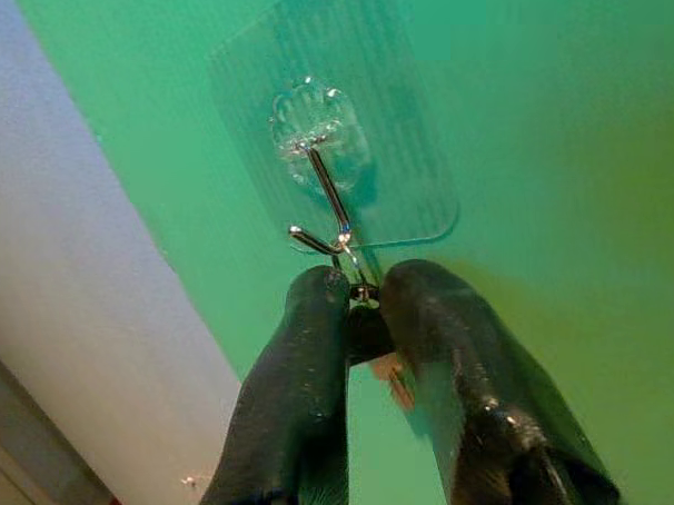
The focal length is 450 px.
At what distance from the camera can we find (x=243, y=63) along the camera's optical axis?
10.7 centimetres

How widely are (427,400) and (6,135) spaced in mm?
240

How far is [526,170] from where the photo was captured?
0.267ft

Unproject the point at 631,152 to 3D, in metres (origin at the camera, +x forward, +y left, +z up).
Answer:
(0.072, -0.048, 0.016)

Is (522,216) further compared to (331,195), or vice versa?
(331,195)

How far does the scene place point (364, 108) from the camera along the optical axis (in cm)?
9.4

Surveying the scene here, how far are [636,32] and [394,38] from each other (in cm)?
3.9

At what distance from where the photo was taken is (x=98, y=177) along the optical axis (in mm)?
182

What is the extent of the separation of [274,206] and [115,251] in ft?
0.403

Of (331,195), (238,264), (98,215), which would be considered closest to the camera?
(331,195)

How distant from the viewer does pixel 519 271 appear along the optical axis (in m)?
0.092

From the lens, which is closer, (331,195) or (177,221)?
(331,195)

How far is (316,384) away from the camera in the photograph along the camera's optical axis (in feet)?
0.210

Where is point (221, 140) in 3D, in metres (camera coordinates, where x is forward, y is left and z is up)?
(0.126, 0.032, 0.031)

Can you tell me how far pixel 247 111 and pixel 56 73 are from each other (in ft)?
0.306

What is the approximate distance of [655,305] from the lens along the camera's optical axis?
8.1 centimetres

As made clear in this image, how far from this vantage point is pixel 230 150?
0.126m

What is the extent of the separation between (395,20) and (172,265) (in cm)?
13.8

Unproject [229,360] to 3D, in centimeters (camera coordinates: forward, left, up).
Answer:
(20.0, 4.7, -4.8)

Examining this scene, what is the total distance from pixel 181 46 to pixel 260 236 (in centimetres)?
5.5

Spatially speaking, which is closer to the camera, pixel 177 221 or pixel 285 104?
pixel 285 104

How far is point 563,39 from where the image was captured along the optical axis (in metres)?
0.069

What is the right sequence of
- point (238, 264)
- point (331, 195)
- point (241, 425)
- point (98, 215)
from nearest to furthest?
point (241, 425) < point (331, 195) < point (238, 264) < point (98, 215)
